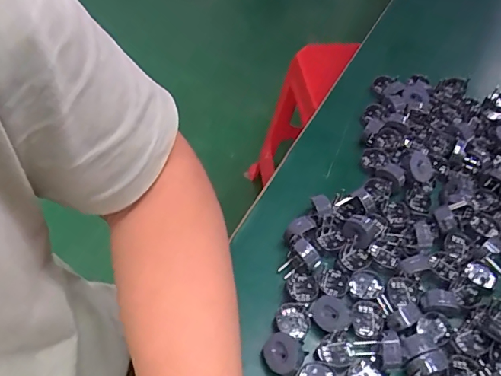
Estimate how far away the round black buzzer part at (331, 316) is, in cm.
35.9
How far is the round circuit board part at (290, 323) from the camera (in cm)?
36.0
